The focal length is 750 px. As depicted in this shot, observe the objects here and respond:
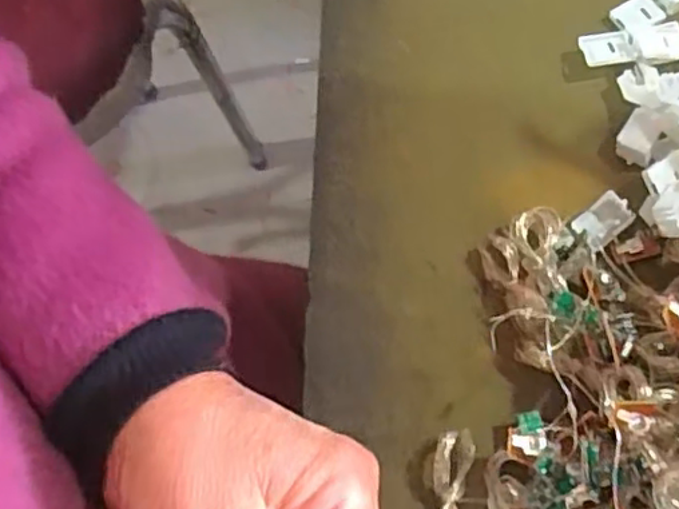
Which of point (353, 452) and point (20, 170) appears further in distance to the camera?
point (20, 170)

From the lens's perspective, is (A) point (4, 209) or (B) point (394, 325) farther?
(B) point (394, 325)

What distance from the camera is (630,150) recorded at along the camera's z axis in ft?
1.126

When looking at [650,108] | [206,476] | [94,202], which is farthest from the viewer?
[650,108]

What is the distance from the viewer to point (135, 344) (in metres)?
0.271

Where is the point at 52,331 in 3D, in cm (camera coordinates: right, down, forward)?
(-9.4, 2.4, 27.5)

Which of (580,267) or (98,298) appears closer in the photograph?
(98,298)

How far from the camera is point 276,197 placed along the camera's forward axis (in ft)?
3.787

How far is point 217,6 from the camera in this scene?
129.0cm

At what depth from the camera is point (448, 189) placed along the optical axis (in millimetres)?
363

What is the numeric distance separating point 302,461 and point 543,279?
139 mm

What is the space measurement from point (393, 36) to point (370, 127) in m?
0.055

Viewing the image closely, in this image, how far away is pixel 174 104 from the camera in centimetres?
125.2

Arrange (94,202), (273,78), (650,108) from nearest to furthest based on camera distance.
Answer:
1. (94,202)
2. (650,108)
3. (273,78)

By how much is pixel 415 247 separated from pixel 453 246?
0.73 inches

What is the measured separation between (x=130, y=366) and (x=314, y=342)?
4.01 inches

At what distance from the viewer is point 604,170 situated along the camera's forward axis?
1.163 ft

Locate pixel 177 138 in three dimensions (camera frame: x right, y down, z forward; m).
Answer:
(-0.265, -0.199, 1.290)

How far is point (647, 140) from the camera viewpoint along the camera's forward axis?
342mm

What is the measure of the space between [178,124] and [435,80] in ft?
3.125

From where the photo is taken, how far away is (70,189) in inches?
12.16

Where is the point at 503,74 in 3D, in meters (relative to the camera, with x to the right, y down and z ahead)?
(0.087, -0.096, 0.380)

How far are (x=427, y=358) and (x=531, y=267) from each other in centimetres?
6.2
